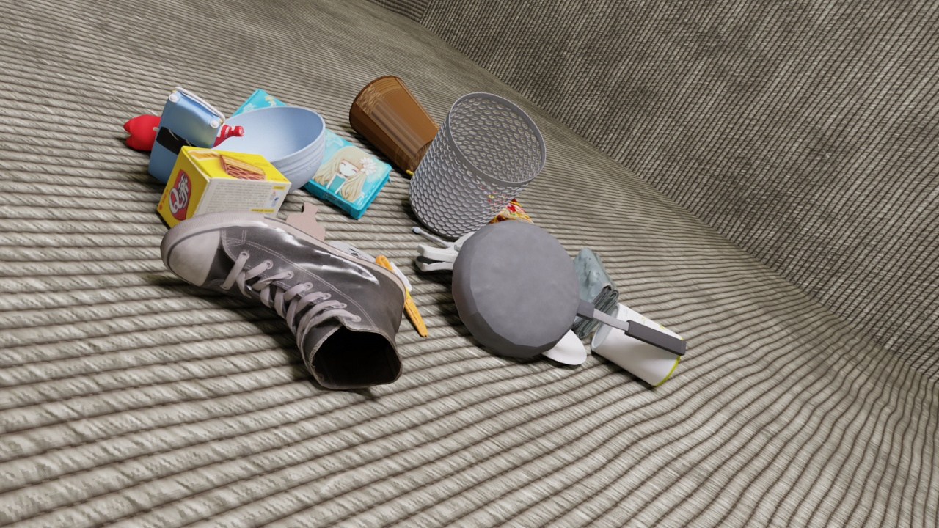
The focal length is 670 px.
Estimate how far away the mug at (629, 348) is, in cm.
97.7
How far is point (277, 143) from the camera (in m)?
0.81
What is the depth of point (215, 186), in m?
0.69
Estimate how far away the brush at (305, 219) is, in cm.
84.9
